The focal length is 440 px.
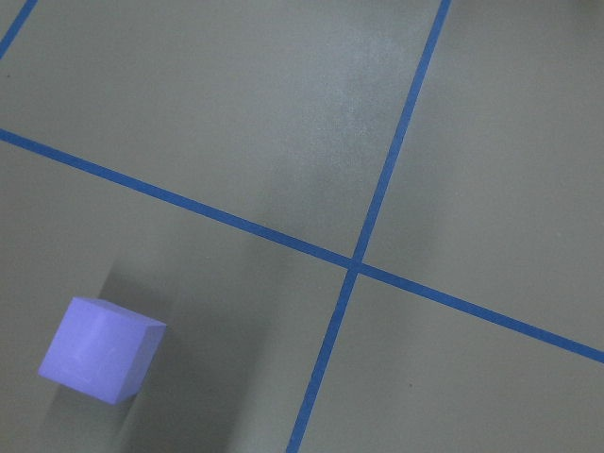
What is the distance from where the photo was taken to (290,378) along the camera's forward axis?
1.249 feet

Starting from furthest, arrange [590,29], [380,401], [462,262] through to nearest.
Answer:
[590,29]
[462,262]
[380,401]

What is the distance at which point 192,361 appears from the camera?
378 millimetres

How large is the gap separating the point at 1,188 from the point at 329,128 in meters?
0.313

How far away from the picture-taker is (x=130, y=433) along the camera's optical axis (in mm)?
363

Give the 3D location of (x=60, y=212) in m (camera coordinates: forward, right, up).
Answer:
(0.398, -0.221, 0.011)

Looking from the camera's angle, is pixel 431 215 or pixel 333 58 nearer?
pixel 431 215

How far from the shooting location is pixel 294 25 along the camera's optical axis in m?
0.457

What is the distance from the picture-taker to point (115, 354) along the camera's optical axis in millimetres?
319

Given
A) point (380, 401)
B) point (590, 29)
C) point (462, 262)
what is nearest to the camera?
point (380, 401)

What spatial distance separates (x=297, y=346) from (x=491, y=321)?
0.181 meters

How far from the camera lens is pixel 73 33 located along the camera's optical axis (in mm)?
438

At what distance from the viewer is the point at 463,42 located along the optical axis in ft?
1.530

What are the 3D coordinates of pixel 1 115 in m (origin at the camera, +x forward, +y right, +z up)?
(0.414, -0.288, 0.105)

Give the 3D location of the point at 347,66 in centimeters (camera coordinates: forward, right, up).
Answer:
(45.1, 4.7, 16.4)

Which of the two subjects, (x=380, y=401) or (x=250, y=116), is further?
(x=250, y=116)

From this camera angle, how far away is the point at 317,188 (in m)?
0.420

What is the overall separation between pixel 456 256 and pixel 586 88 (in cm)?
24.1

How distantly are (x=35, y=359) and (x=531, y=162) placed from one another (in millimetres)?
499

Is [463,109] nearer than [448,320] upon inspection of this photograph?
No

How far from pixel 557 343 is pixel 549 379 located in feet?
0.110

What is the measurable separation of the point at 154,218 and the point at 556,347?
1.284 feet

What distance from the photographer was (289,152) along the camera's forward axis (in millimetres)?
426
